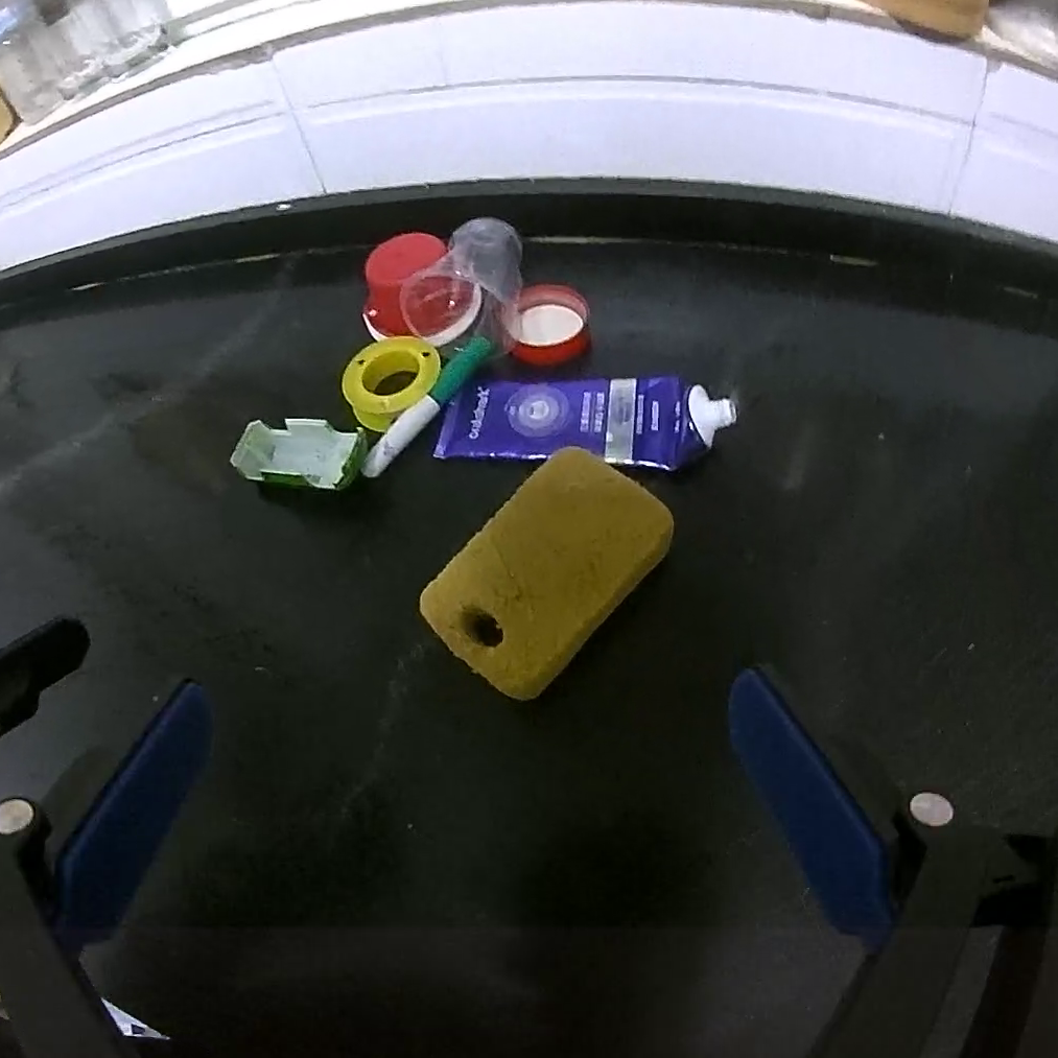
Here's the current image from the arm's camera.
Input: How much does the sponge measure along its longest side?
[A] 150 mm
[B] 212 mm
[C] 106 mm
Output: [C]
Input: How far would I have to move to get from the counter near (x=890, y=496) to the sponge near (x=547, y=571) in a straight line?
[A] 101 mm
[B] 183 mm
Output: [B]
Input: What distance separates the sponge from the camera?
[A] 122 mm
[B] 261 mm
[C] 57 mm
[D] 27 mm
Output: [B]
